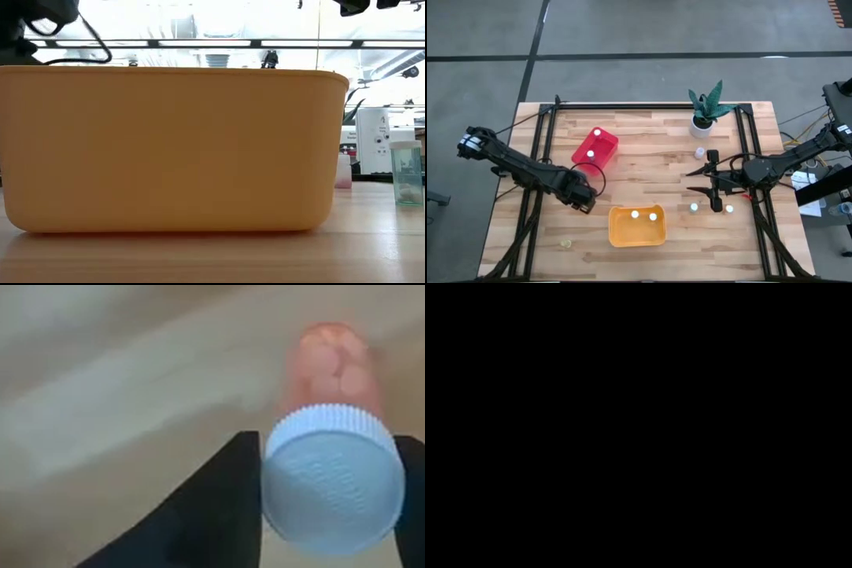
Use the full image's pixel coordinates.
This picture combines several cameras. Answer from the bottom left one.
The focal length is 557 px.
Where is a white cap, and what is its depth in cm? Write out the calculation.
Pixel: (333, 476)
Opposite edges: (333, 404), (333, 553)
Apparent size = 553 - 404 = 149 px
True size ≈ 2.6 cm
Distance = focal length · true size / apparent size = 557 · 2.6 / 149 = 9.7 cm
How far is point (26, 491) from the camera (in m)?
0.182
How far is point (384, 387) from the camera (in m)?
0.161
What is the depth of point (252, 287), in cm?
15.1
